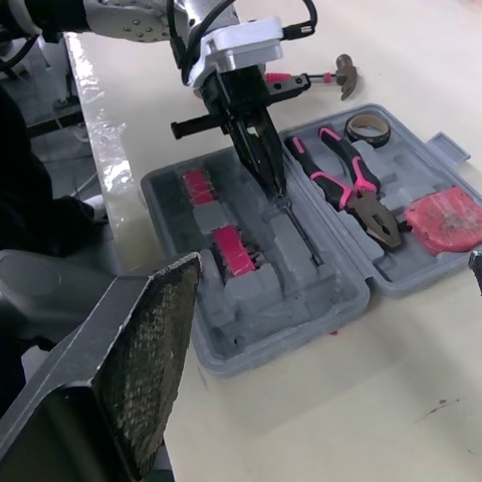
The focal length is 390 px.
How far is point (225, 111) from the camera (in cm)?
31.1
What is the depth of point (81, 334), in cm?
6.1
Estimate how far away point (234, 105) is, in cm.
30.0
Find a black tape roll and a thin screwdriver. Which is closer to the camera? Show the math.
Black tape roll: at (366, 128), depth ≈ 37.6 cm
Thin screwdriver: at (300, 225), depth ≈ 30.4 cm
Comparison: 30.4 < 37.6
Closer to the camera: thin screwdriver
